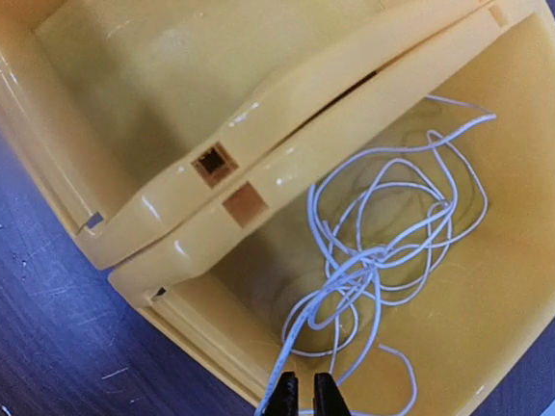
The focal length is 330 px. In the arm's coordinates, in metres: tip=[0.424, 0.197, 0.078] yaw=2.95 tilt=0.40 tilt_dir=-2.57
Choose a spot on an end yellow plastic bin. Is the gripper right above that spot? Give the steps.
End yellow plastic bin: pixel (500, 285)
Spot straight below the gripper: (267, 312)
Error right in the picture ≈ 0.097 m
Error up in the picture ≈ 0.014 m
Picture right, in the arm's axes = (cos(yaw), sin(yaw)) = (cos(2.95), sin(2.95)) = (-0.982, 0.190)
Picture up, in the arm's axes = (-sin(yaw), cos(yaw)) = (-0.190, -0.982)
Move = error right × picture right + error up × picture up = 0.097 × (-0.982, 0.190) + 0.014 × (-0.190, -0.982) = (-0.098, 0.005) m
Target = tip + move = (0.424, 0.197) + (-0.098, 0.005) = (0.326, 0.202) m
Distance to move = √((-0.098)² + 0.005²) = 0.098 m
Lined up (within 0.02 m)? 0.098 ≥ 0.02, so no
